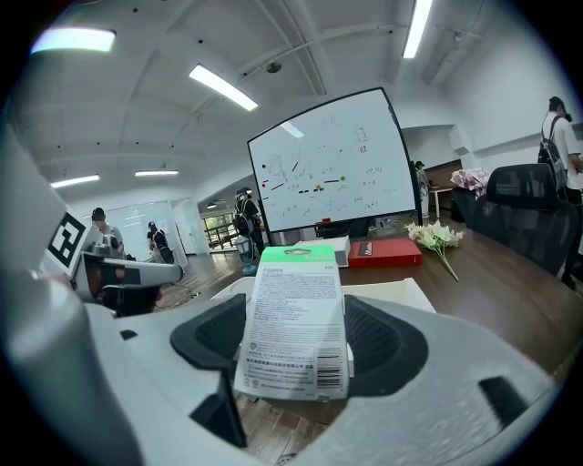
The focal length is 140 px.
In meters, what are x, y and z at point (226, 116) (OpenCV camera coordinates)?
(-1.749, -2.955, 2.761)

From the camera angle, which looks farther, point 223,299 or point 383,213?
point 383,213

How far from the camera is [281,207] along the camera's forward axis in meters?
1.153

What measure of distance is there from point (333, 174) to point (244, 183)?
3.805 m

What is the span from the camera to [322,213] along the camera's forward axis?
101.1 centimetres

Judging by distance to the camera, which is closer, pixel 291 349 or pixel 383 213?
pixel 291 349

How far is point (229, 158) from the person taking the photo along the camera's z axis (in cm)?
364.1

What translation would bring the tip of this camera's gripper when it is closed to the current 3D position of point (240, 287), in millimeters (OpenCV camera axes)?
(-139, 105, 240)

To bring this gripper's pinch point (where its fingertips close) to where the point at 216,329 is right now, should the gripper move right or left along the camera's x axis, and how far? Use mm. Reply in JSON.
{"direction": "left", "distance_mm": 33}

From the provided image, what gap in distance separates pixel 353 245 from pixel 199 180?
18.557 ft

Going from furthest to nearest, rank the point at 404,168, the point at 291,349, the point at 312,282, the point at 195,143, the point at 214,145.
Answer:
1. the point at 214,145
2. the point at 195,143
3. the point at 404,168
4. the point at 312,282
5. the point at 291,349

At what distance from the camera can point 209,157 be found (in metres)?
3.894

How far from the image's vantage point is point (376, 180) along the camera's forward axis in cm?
79.1

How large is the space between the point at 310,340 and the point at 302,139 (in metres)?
1.146

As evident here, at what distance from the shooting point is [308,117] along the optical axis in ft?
2.826

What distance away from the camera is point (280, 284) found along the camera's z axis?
95 mm

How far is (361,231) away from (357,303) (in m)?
1.133

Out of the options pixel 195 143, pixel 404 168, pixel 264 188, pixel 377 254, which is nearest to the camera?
pixel 377 254

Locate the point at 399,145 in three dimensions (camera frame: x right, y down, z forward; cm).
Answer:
(68.1, -54.4, 66.3)

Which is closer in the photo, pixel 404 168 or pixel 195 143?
pixel 404 168

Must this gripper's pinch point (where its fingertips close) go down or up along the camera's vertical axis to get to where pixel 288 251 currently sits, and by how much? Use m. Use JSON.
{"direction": "up", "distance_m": 0.035}

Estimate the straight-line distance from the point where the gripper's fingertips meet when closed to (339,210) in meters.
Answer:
0.930

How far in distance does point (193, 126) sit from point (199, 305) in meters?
4.526

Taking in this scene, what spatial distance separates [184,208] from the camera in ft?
14.580

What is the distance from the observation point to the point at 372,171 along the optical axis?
78.9 centimetres

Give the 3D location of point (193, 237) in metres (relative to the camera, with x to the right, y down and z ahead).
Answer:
(-3.847, 0.283, 4.597)

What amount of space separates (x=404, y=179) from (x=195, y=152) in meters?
5.408
